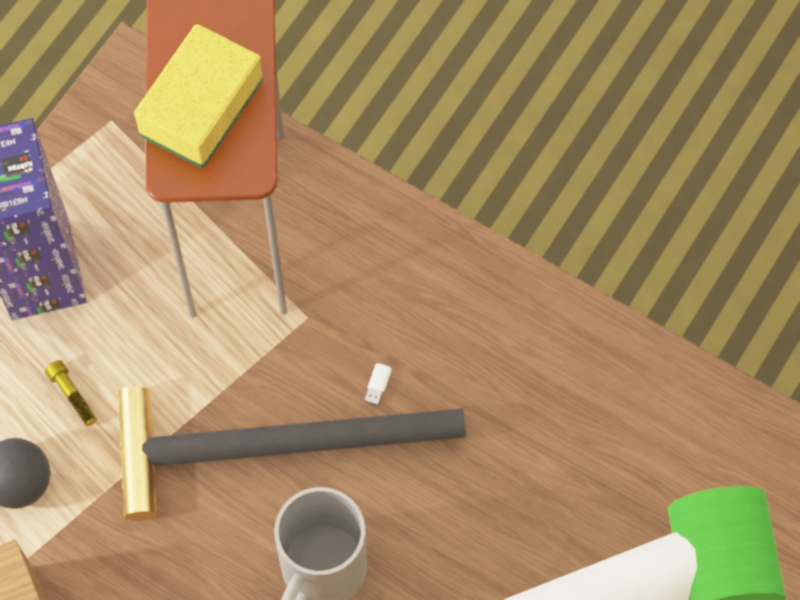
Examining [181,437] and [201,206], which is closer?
[181,437]

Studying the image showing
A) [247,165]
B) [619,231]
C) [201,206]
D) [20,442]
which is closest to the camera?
[247,165]

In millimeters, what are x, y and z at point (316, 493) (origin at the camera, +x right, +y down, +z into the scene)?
(-66, 153, 1601)

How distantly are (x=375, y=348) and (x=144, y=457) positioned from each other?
22.1cm

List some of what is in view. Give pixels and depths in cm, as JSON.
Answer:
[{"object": "hammer", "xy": [254, 442], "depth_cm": 169.2}, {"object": "sponge", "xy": [199, 96], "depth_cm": 148.9}]

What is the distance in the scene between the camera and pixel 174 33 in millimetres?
1554

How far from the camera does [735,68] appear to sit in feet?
9.52

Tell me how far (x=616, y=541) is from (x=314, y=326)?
0.32 metres

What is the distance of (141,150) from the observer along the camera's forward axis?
1.83 metres

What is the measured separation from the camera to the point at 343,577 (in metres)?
1.60

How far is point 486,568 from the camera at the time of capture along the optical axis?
1676 mm

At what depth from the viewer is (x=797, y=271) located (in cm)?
277.8

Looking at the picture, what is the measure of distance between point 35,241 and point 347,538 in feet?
1.16

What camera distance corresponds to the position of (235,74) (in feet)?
4.91

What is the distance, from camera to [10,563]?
159.3cm

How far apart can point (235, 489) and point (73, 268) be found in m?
0.23

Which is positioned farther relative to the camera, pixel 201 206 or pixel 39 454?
pixel 201 206

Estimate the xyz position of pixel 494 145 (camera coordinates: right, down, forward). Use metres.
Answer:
(0.133, -0.218, 2.853)
